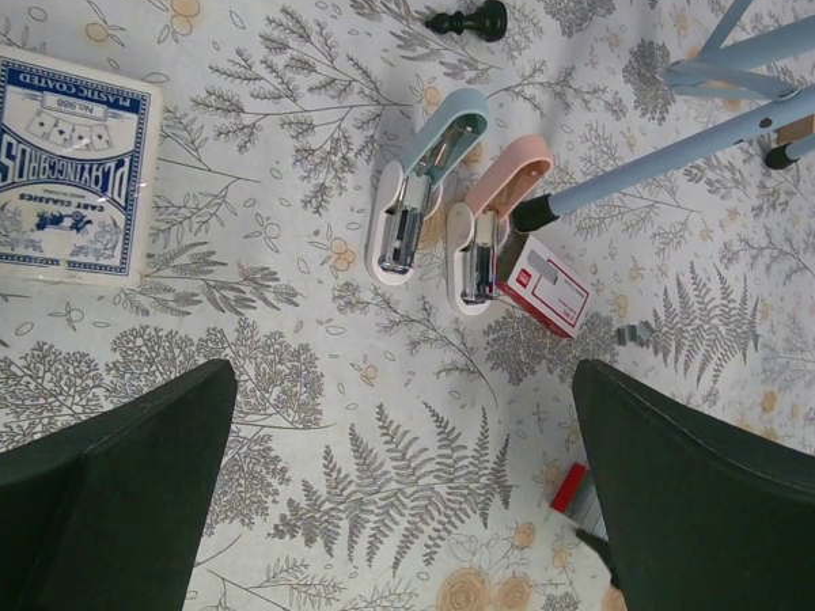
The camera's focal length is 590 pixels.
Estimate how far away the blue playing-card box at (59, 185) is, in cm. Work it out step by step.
True size ≈ 8.8 cm
Edge pixels: (48, 279), (75, 66)
Size in pixels = √((75 - 48)² + (279 - 66)²) = 215 px
Depth = focal length · true size / size in pixels = 590 · 8.8 / 215 = 24.1 cm
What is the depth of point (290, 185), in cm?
30.2
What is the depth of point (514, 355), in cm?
37.7
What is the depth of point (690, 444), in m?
0.09
